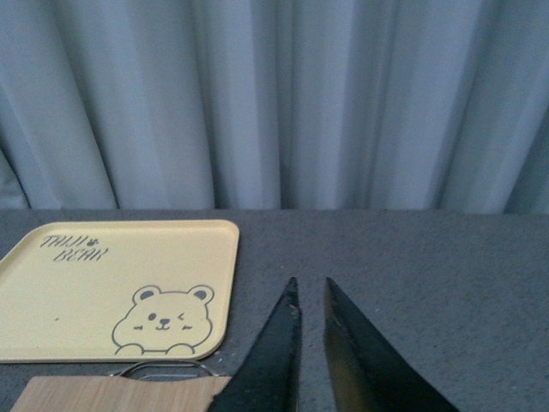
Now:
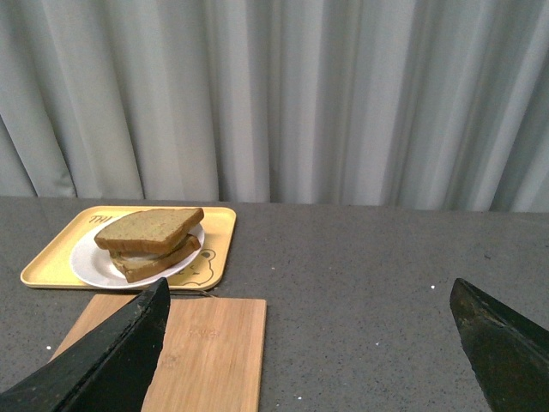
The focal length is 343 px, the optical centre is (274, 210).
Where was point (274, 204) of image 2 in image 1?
[288, 212]
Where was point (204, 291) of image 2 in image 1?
[198, 361]
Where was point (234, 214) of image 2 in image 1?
[236, 229]
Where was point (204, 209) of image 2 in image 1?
[196, 223]
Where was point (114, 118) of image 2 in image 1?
[67, 104]
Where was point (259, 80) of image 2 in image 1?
[266, 44]
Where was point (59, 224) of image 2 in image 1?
[1, 250]
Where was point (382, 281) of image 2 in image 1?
[455, 330]
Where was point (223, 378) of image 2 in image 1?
out of view
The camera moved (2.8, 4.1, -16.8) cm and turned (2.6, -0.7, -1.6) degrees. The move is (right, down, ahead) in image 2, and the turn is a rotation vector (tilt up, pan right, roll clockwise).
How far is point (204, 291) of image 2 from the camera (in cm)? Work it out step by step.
Match in image 1: (198, 361)
Lens distortion: small
Corrected for the turn = (198, 361) rotated by (-2.6, 0.7, 1.6) degrees = (196, 377)
Parallax in y = 377 - 291 = 86 px
Pixels from centre = 377 - 210 = 167 px
Depth = (focal length * move down - pixels from centre * move ahead) / parallax = (343 * 4.1 - 167 * (-16.8)) / 86 = (1406.3 - (-2805.6)) / 86 = 4211.9 / 86 = 49.0 cm
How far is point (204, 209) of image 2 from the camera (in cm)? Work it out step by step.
Match in image 1: (196, 223)
Lens distortion: small
Corrected for the turn = (196, 223) rotated by (-2.6, 0.7, 1.6) degrees = (200, 236)
Parallax in y = 236 - 209 = 27 px
Pixels from centre = 236 - 210 = 26 px
Depth = (focal length * move down - pixels from centre * move ahead) / parallax = (343 * 4.1 - 26 * (-16.8)) / 27 = (1406.3 - (-436.8)) / 27 = 1843.1 / 27 = 68.3 cm
